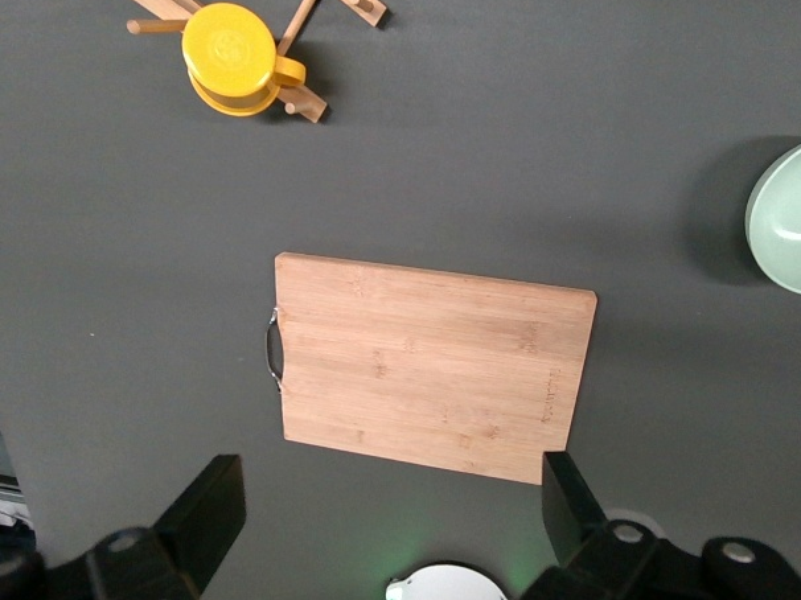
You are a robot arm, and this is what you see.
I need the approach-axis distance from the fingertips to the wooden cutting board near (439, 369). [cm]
About 38.4 cm.
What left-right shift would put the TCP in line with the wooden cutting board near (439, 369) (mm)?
23 mm right.
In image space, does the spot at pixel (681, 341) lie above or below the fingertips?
Above.
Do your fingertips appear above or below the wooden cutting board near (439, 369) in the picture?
Below.
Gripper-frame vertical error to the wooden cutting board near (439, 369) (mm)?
54 mm down.
